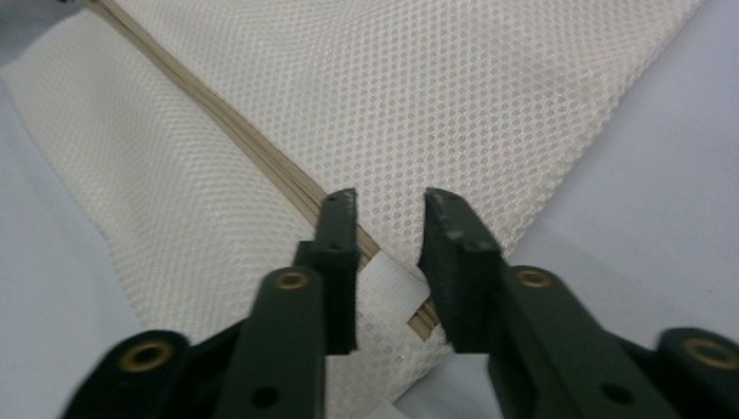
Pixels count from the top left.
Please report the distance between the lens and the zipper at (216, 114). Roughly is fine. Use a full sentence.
In camera coordinates, the zipper at (216, 114) has a depth of 18 centimeters.
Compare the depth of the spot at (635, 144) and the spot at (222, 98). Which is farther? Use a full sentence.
Ranking the spot at (635, 144) and the spot at (222, 98) by depth, the farther comes out as the spot at (222, 98).
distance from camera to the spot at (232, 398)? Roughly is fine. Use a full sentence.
The depth at the spot at (232, 398) is 5 centimeters.
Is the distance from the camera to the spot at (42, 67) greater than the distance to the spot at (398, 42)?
Yep.
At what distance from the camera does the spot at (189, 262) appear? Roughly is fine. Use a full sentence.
The distance between the lens and the spot at (189, 262) is 14 centimeters.
